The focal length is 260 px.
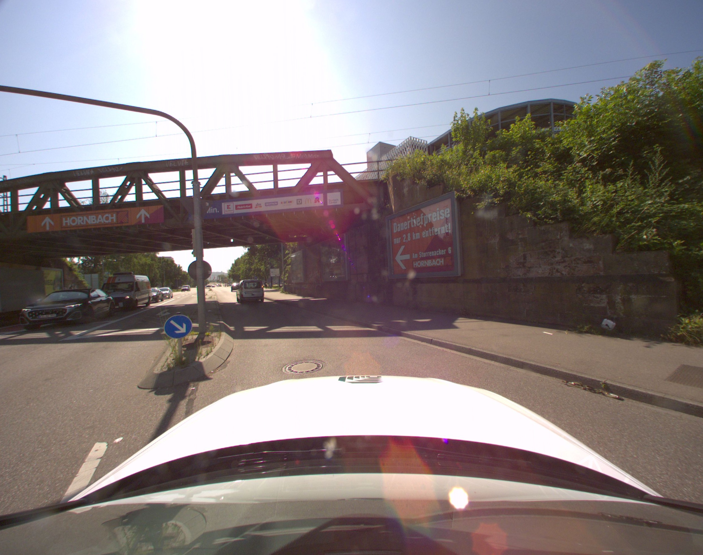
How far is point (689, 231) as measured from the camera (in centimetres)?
591

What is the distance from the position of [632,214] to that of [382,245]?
28.4 feet

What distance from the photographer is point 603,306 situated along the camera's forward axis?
5.72m

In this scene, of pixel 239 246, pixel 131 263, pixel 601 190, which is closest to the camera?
pixel 601 190

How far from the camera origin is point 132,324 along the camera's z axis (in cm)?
1219

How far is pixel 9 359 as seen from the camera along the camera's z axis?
6.66m

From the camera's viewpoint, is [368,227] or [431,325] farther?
[368,227]

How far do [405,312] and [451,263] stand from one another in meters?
2.90

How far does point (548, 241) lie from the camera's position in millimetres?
6691

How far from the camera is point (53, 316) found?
36.5 ft

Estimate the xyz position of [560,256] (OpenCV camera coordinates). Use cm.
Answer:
(501, -46, 647)

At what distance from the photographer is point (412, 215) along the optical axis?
10624mm

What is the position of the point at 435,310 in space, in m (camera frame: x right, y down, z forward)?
(3.01, 1.29, 10.04)

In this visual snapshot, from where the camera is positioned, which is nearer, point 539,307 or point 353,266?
point 539,307

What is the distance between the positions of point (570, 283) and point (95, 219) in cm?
2287

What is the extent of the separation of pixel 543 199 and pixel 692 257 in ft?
10.1

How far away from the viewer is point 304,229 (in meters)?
19.3

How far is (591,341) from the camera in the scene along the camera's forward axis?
17.0 feet

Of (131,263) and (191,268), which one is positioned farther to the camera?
(131,263)

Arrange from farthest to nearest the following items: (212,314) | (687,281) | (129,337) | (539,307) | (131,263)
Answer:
(131,263) > (212,314) > (129,337) > (539,307) > (687,281)

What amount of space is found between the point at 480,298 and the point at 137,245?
26.3 metres

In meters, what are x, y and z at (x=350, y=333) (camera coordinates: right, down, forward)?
(-0.19, 1.70, 7.84)

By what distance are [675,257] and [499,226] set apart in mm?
3463
